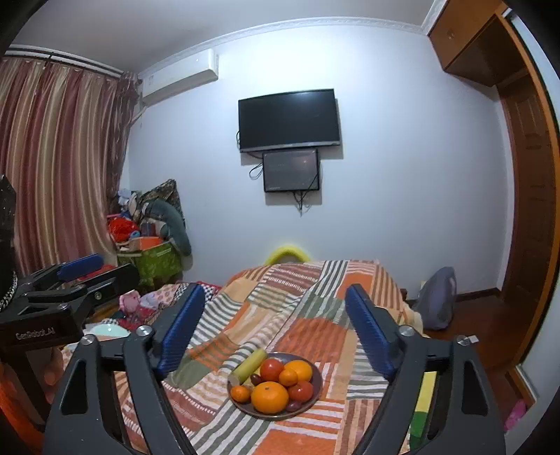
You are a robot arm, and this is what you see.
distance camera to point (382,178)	139 centimetres
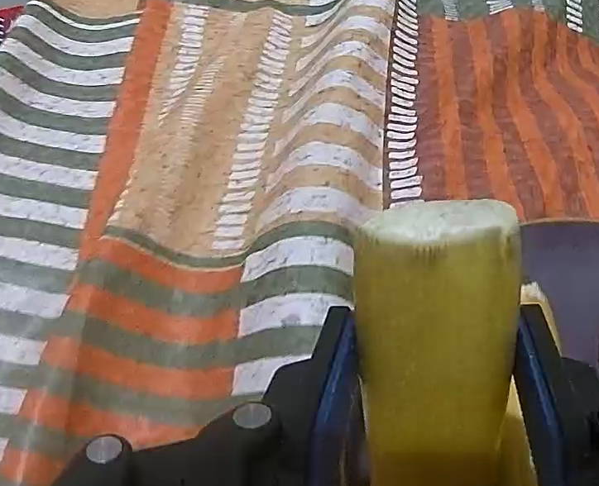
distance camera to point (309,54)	30 centimetres
